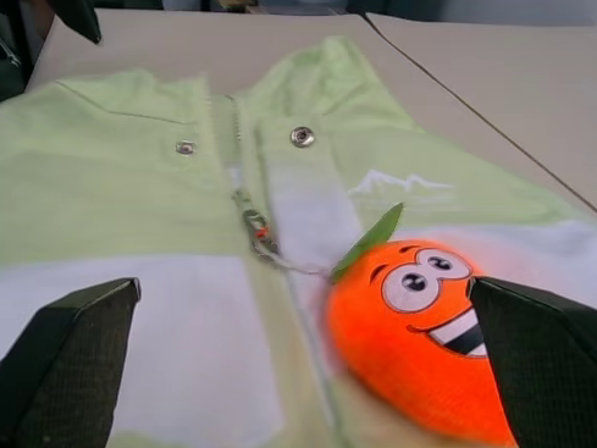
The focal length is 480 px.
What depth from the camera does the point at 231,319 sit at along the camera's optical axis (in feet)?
0.682

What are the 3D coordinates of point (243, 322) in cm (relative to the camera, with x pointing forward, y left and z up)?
(20.7, 2.4, -4.3)

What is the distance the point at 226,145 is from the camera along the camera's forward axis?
33.1cm

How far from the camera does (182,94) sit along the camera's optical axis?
13.51 inches

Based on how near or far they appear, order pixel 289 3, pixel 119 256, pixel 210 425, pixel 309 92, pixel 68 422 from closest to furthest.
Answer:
1. pixel 68 422
2. pixel 210 425
3. pixel 119 256
4. pixel 309 92
5. pixel 289 3

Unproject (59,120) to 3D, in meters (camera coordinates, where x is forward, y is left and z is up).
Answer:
(0.289, 0.147, 0.064)

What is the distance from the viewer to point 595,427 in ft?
0.218

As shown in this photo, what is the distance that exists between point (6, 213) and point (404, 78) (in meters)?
0.441

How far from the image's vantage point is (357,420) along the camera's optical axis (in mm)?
174

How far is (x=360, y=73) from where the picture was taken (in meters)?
0.403

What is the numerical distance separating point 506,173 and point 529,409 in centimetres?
26.9

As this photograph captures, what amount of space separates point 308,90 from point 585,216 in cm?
20.7

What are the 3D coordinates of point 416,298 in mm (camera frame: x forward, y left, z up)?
(181, -43, -28)

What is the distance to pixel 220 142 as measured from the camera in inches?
13.11

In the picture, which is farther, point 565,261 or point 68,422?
point 565,261

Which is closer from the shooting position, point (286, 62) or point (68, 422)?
point (68, 422)

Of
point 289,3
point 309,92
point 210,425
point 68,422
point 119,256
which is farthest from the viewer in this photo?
point 289,3

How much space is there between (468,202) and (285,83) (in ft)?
0.572

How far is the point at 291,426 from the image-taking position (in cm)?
17.0

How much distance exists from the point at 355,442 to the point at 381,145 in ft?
0.690

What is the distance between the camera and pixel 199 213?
0.870 ft

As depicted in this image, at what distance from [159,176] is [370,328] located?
163mm

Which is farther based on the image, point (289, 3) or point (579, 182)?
point (289, 3)
